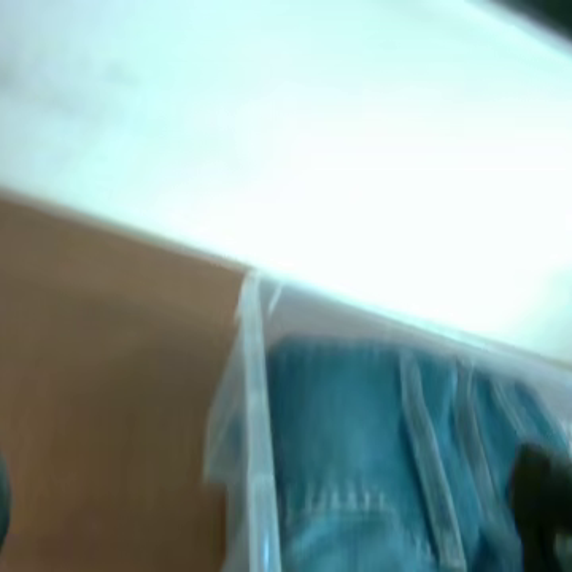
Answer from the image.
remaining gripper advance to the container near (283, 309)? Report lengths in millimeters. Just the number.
276

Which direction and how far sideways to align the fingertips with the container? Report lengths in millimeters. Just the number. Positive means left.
-16

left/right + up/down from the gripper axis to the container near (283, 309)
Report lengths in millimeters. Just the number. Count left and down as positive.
-16, 116

